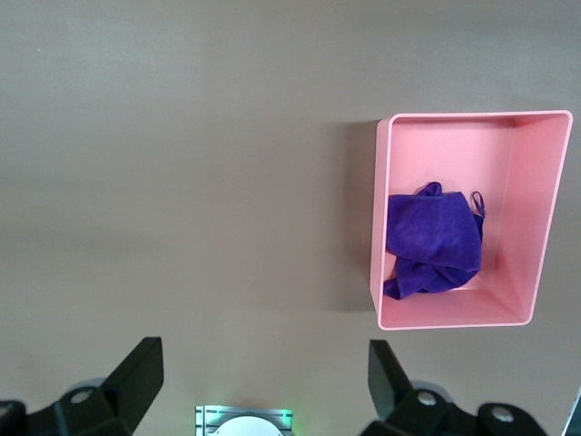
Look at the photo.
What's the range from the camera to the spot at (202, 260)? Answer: ~61.4 cm
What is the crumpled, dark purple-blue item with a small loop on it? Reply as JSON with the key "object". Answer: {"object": "cloth"}
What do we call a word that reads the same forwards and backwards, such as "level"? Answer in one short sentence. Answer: A word like that is called a palindrome.
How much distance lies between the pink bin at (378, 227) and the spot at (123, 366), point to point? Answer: ~47.0 cm
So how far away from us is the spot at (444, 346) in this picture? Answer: ~67.7 cm
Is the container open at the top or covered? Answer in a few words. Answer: Open at the top
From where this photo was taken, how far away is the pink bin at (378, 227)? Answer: ~55.0 cm
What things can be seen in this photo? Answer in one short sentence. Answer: A pink bin with a purple-blue cloth in it sits on a plain grey surface, with black gripper parts along the bottom edge.
